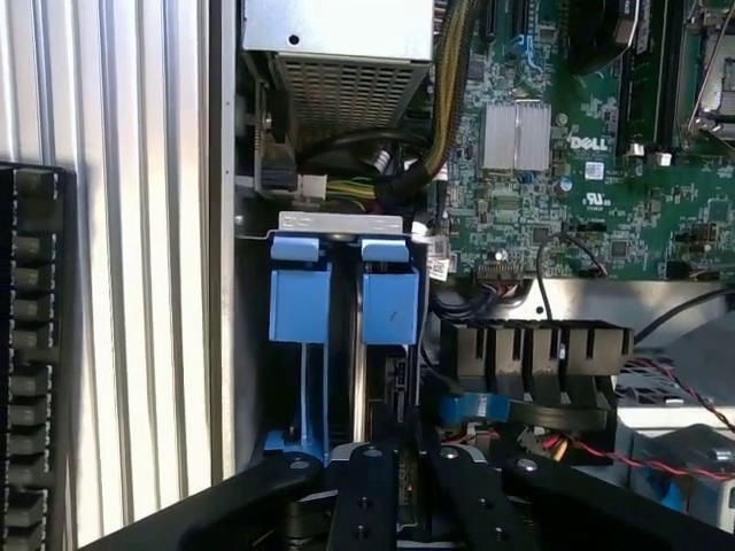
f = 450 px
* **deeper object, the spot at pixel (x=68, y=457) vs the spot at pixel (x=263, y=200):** spot at pixel (x=68, y=457)
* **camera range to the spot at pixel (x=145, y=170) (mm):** 310
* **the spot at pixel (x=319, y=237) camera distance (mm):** 168
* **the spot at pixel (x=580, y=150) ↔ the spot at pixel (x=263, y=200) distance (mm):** 228
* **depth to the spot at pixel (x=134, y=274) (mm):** 316
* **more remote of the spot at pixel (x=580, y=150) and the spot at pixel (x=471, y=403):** spot at pixel (x=580, y=150)
